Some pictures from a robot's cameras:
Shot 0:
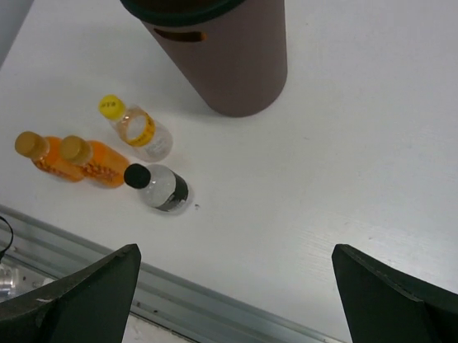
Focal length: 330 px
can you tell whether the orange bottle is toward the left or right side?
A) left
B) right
A
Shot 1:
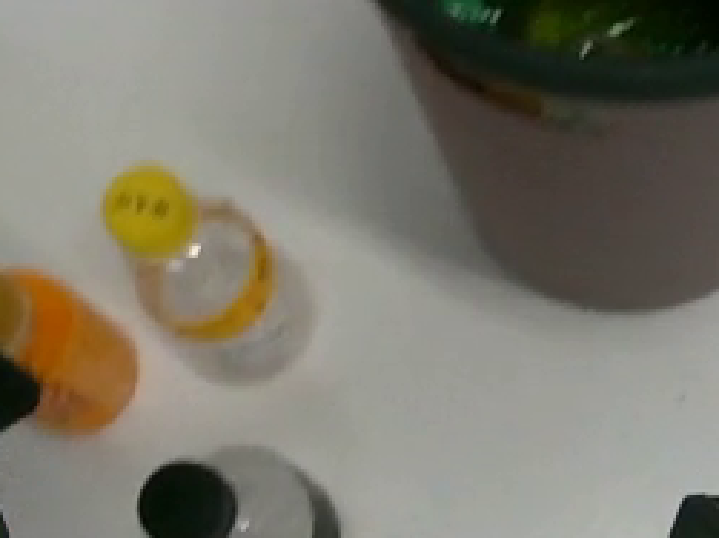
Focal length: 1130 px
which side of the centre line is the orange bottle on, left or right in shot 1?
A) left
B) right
A
